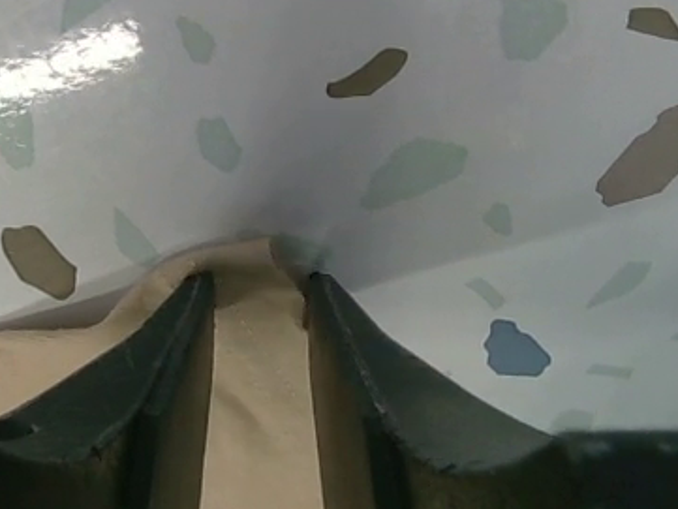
distance from camera to the spot at pixel (x=399, y=312) ... 0.159 m.
depth at the spot at pixel (x=511, y=203) ... 0.141 m.
nearer of the spot at pixel (x=136, y=115) and the spot at pixel (x=515, y=320) ... The spot at pixel (x=136, y=115).
the spot at pixel (x=169, y=179) depth estimate ... 0.133 m.
the spot at pixel (x=115, y=231) depth ... 0.140 m.
the spot at pixel (x=393, y=284) distance from viewpoint ... 0.154 m.
